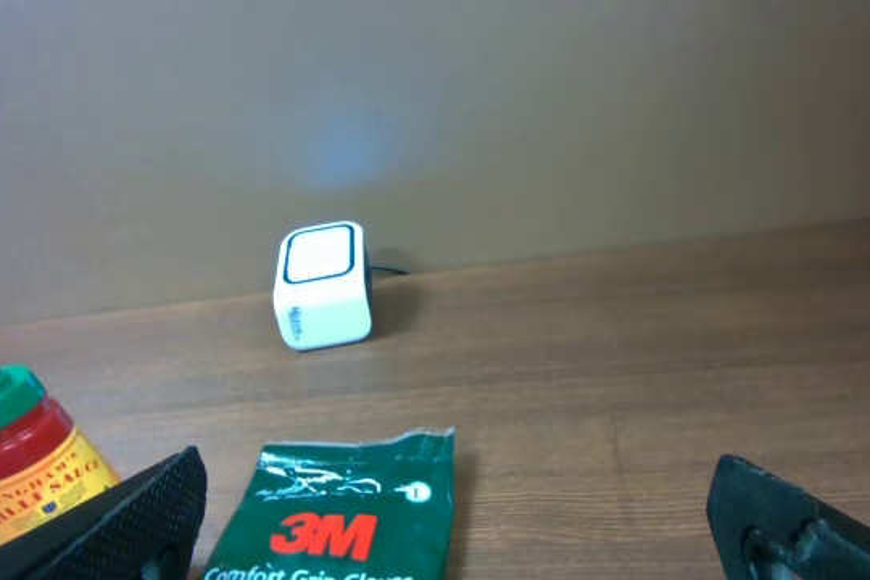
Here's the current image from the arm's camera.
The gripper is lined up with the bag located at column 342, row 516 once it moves 6.8 cm to the left and 17.6 cm down.
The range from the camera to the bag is 30.4 cm.
